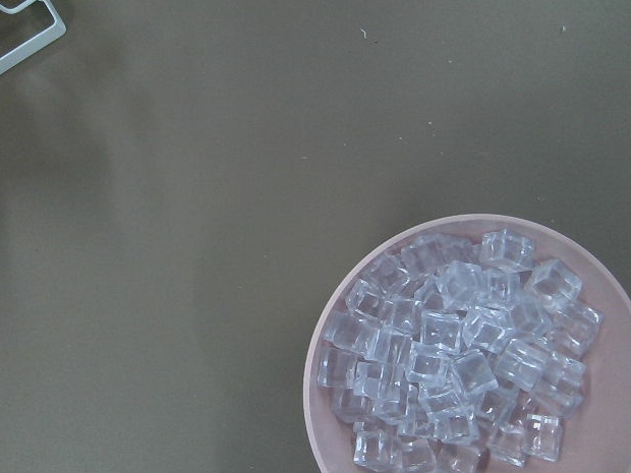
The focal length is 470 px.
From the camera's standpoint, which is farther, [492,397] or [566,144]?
[566,144]

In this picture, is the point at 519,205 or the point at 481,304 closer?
the point at 481,304

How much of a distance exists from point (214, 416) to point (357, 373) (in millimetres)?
127

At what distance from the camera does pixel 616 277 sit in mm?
366

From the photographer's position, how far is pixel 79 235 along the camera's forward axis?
354 millimetres

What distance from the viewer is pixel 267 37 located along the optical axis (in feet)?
1.177

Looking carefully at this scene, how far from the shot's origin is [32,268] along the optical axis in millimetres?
352

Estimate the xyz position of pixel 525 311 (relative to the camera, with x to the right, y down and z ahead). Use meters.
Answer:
(0.130, 0.047, 0.295)

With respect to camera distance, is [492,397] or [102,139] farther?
[102,139]

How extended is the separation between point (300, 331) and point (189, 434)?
0.114 m

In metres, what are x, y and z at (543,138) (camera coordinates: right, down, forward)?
(0.175, -0.075, 0.365)

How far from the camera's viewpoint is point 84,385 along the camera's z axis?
1.157ft

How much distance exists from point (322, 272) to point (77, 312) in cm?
18.6

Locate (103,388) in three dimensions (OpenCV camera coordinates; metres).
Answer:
(-0.159, 0.114, 0.353)

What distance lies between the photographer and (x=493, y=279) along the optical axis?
0.961ft

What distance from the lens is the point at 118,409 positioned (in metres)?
0.354

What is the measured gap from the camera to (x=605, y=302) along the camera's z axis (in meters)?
0.282

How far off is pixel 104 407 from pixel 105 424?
0.51 inches

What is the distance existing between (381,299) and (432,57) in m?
0.193

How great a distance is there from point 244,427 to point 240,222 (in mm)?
155

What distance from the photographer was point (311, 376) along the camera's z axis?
0.268m
